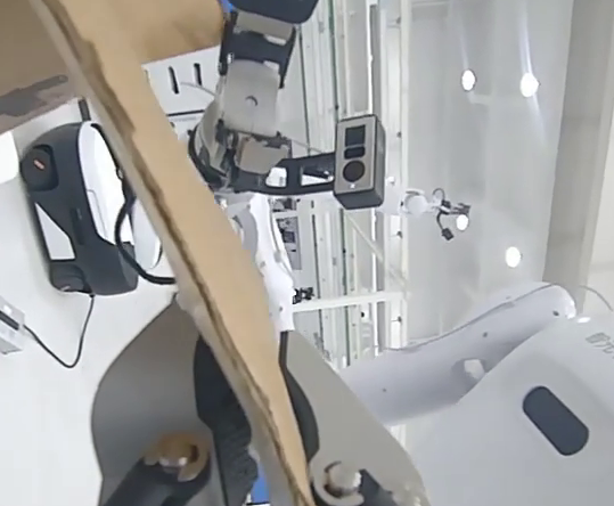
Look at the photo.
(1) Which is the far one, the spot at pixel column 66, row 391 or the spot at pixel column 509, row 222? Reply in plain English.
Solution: Out of the spot at pixel column 66, row 391 and the spot at pixel column 509, row 222, the one further from the camera is the spot at pixel column 509, row 222.
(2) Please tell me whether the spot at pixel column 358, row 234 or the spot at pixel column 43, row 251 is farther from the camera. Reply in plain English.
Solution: Depth comparison of the spot at pixel column 358, row 234 and the spot at pixel column 43, row 251: the farther is the spot at pixel column 358, row 234.
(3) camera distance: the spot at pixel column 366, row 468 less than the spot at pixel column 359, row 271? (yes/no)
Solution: Yes
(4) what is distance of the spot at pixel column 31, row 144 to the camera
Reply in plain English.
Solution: The spot at pixel column 31, row 144 sits 2.18m from the camera.
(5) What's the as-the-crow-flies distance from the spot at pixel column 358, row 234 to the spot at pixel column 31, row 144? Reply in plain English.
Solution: The Euclidean distance from the spot at pixel column 358, row 234 to the spot at pixel column 31, row 144 measures 6.21m.
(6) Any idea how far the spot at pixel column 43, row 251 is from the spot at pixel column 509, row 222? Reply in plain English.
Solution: As the crow flies, the spot at pixel column 43, row 251 to the spot at pixel column 509, row 222 is 6.62m.
